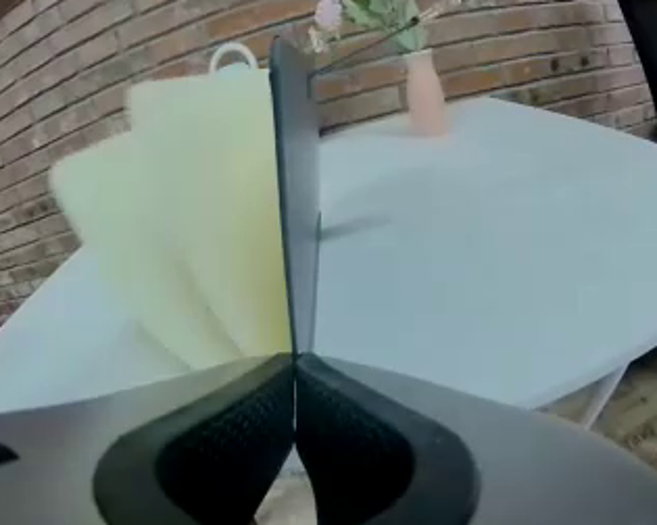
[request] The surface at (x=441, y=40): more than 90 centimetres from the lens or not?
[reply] Nope.
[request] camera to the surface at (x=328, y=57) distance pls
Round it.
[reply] About 54 centimetres.
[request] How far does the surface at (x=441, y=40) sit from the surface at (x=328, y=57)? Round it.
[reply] About 25 centimetres.
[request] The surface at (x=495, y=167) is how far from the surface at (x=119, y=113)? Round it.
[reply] About 72 centimetres.
